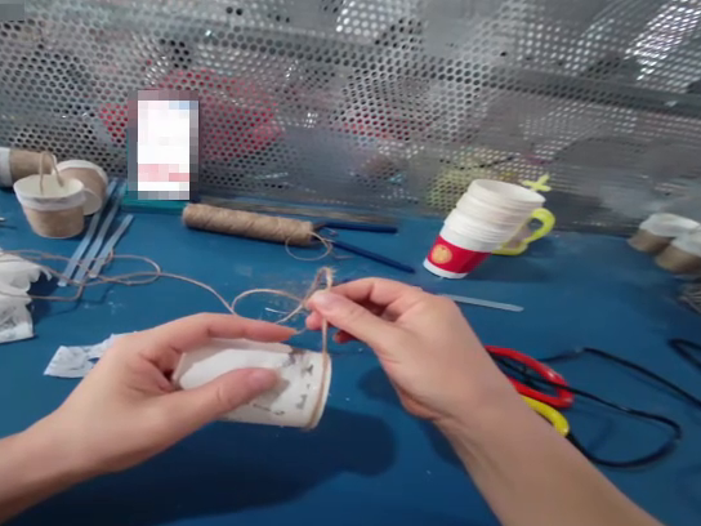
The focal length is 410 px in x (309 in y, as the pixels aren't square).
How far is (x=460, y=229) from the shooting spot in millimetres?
511

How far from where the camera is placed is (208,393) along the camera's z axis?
159mm

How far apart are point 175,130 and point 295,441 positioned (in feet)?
1.77

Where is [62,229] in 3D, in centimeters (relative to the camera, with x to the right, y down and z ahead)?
(-31.4, -5.2, 39.5)

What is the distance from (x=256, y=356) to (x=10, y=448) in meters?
0.12

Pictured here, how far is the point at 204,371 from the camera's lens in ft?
0.58

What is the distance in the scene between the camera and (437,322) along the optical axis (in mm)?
224

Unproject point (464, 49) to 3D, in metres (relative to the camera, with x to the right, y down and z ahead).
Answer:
(0.610, -1.653, 2.818)

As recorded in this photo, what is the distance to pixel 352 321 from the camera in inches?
8.77

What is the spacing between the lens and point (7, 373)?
23.4cm

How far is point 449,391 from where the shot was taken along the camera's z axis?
203mm

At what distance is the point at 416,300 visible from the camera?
0.24 meters

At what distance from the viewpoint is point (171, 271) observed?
39.9cm

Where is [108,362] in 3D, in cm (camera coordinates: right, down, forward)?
(-10.2, 5.7, 15.2)

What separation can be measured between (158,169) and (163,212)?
0.10 meters
